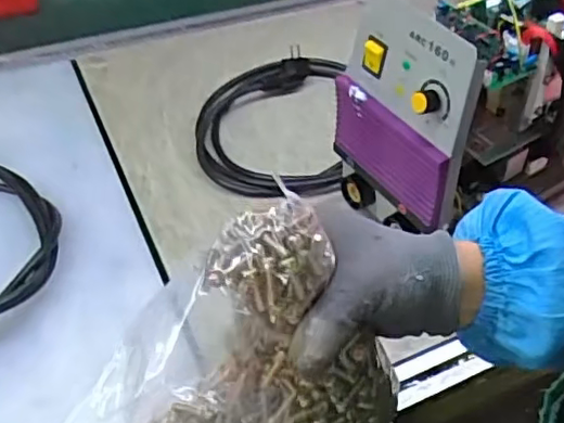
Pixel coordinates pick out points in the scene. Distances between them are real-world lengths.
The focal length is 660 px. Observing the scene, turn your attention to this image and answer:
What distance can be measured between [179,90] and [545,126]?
1.581ft

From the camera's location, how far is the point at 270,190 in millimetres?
733

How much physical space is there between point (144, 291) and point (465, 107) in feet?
1.158

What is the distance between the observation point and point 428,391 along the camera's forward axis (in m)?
0.553

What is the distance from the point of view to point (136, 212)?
2.402 feet

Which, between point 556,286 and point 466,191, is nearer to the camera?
point 556,286

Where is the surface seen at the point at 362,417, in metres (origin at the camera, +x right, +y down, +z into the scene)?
(0.046, 0.115, 0.359)

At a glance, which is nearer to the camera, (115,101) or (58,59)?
(115,101)

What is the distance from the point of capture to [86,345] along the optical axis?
0.633m

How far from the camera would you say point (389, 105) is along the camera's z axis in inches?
23.20

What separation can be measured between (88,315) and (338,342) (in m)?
0.388

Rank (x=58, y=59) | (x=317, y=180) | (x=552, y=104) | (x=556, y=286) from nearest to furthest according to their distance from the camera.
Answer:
(x=556, y=286)
(x=552, y=104)
(x=317, y=180)
(x=58, y=59)

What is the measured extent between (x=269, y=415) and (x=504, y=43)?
378mm

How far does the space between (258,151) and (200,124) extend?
0.281 ft

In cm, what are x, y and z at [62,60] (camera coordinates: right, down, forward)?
(-29.2, -20.5, 96.2)

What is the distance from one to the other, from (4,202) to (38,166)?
3.61 inches

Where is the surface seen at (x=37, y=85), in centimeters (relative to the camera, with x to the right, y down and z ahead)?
(-31.4, -16.4, 93.3)

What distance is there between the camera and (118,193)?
2.466ft

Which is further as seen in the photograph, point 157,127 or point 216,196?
point 157,127

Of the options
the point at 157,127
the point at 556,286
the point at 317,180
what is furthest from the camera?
the point at 157,127

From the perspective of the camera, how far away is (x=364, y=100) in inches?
23.99

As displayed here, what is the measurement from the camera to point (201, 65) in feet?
3.080

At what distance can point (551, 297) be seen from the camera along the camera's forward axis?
1.089ft
